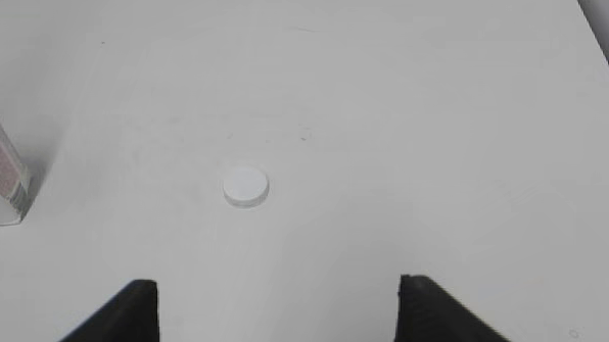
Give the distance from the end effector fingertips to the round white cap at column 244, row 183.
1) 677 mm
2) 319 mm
2)
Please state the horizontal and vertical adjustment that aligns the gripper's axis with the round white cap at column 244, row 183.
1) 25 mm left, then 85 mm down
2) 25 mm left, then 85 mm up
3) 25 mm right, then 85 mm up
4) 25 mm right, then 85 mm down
1)
